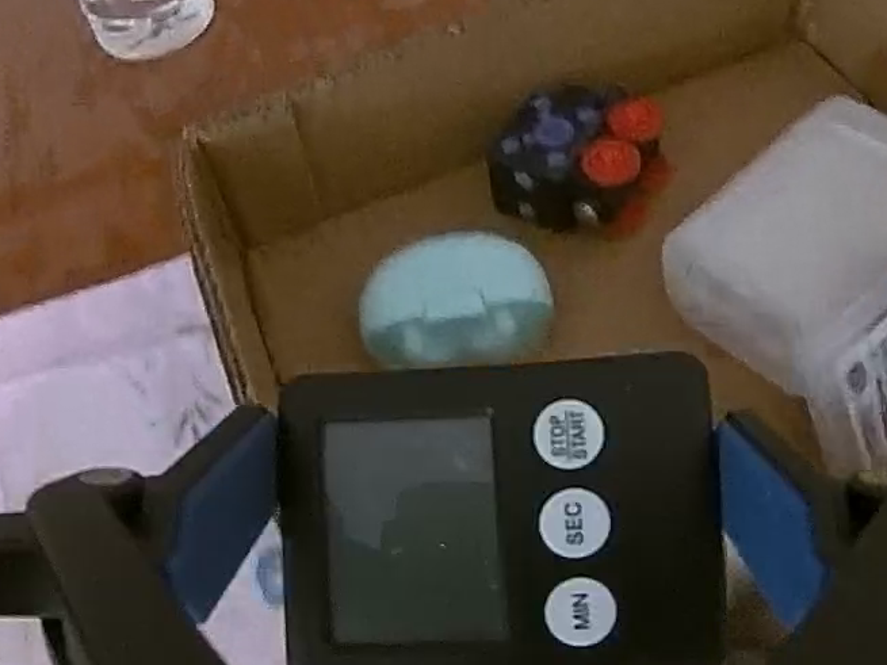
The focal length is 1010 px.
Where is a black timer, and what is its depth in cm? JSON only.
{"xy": [484, 528], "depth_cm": 13.9}
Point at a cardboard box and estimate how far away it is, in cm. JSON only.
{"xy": [295, 191], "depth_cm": 33.7}
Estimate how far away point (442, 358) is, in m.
0.295
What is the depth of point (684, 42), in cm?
37.4
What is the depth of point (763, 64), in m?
0.391
